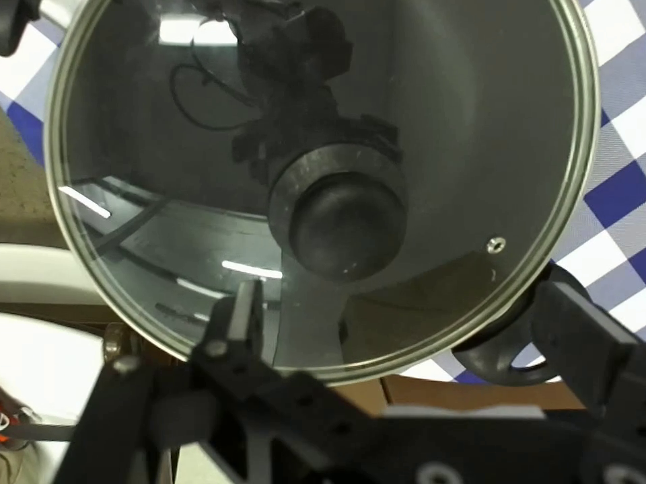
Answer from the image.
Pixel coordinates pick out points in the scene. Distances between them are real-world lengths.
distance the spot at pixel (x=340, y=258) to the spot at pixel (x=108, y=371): 10.7 cm
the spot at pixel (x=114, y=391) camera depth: 9.8 cm
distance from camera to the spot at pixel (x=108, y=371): 10.4 cm
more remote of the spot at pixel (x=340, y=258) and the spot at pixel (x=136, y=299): the spot at pixel (x=136, y=299)
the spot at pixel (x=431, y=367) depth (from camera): 45.9 cm
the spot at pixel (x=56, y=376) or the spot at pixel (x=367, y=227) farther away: the spot at pixel (x=56, y=376)
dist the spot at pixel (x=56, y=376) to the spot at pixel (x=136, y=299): 42.9 cm
